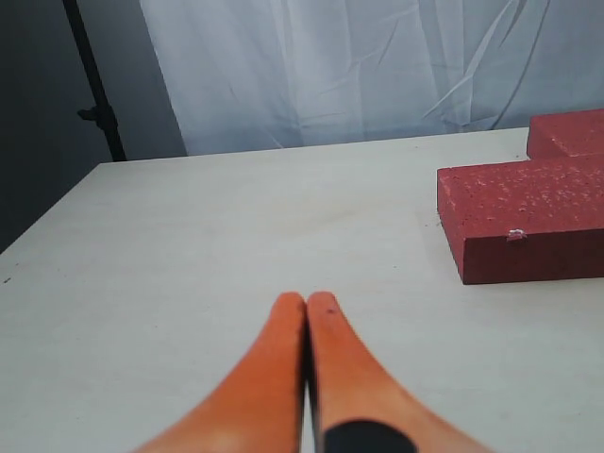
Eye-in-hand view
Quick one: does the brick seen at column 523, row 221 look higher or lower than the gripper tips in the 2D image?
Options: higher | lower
higher
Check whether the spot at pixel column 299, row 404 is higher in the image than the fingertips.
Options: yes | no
no
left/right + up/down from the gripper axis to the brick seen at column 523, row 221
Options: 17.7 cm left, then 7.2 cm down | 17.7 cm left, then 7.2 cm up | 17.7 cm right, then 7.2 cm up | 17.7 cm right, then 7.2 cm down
17.7 cm right, then 7.2 cm down
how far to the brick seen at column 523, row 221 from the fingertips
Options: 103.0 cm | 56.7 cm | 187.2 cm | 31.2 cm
31.2 cm
